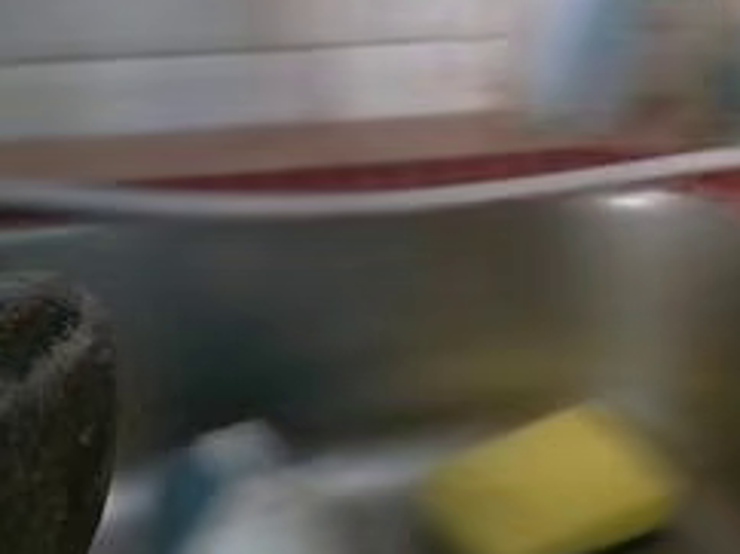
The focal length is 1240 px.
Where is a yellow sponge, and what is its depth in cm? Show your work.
Position in the image: (570, 488)
Endpoints: (442, 536), (655, 453)
Size in the image = sqrt((655 - 442)^2 + (536 - 453)^2) = 229 px
True size ≈ 10.5 cm
Depth = focal length * true size / size in the image = 1240 * 10.5 / 229 = 56.9 cm
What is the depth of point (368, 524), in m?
0.554
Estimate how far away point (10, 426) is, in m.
0.078
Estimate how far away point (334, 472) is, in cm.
56.6
